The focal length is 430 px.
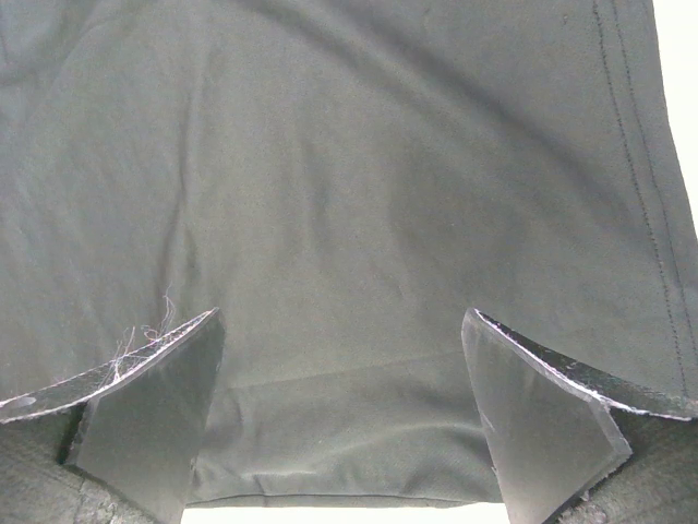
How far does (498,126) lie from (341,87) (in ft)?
0.28

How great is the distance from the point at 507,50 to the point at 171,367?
8.05 inches

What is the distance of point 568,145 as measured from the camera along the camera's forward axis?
205 mm

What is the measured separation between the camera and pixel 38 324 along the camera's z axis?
345mm

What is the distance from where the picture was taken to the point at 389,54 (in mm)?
224

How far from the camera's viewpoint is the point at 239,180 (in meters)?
0.27

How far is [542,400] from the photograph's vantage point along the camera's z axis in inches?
3.49

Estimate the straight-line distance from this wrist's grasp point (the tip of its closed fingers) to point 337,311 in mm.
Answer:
109

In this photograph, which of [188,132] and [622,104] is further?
[188,132]

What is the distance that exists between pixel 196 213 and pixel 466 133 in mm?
174

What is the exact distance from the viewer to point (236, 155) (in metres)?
0.26

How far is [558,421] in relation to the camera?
0.08 meters

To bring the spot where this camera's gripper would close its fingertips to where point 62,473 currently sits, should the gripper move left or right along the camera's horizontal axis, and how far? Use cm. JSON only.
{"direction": "left", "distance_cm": 4.2}

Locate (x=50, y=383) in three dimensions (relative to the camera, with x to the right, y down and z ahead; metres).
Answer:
(-0.247, 0.101, 0.352)

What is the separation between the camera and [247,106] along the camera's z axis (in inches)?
10.05

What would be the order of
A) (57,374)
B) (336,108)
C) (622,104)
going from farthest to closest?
(57,374)
(336,108)
(622,104)

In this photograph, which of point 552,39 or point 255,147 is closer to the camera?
point 552,39

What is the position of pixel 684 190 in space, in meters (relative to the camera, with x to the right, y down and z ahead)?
(0.154, -0.033, 0.193)

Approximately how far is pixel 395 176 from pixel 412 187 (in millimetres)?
11

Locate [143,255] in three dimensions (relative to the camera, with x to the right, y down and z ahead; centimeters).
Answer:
(-14.3, -0.5, 29.9)

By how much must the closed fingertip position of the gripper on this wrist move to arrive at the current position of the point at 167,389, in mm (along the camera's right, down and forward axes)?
(-42, 10, -46)

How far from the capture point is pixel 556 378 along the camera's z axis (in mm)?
86

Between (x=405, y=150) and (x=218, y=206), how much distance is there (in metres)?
0.12

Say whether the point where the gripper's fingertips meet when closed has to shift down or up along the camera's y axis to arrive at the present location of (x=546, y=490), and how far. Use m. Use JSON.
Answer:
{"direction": "down", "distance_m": 0.026}

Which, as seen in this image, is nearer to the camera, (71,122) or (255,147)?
(255,147)

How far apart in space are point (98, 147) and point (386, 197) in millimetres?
210

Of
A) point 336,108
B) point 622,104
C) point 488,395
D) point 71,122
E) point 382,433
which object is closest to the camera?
point 488,395
